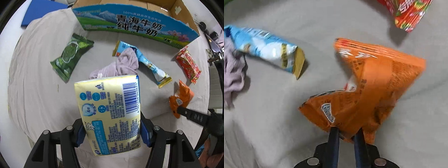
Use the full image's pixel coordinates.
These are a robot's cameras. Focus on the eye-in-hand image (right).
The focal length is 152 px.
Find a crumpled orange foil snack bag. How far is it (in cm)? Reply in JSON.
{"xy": [367, 86], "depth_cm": 9.0}
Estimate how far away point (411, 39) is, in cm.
11.5
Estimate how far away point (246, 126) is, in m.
0.152
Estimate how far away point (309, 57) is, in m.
0.128
